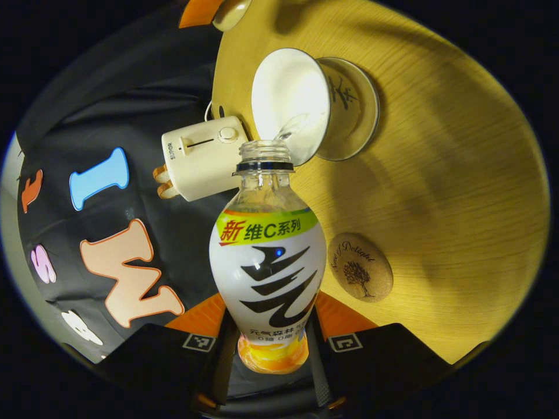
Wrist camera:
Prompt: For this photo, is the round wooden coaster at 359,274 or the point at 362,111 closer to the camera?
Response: The point at 362,111.

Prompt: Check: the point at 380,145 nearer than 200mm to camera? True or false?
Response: True.

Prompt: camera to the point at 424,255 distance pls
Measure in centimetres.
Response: 10.3cm.

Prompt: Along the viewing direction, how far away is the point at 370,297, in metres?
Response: 0.170m.

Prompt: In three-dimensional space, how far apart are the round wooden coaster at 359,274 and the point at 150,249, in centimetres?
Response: 59.7cm.

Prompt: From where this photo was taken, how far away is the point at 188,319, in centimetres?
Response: 7.9cm.

